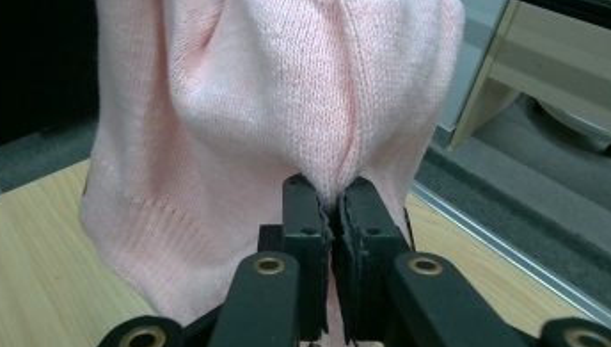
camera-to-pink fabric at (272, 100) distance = 98 millimeters
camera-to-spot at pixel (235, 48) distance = 115 millimeters
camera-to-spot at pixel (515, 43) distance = 1233 millimeters
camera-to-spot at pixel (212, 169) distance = 157 millimeters
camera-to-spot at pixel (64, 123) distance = 1436 millimeters
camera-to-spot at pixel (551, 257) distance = 1192 millimeters
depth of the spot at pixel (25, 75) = 1241 millimeters
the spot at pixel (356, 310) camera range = 77 millimeters
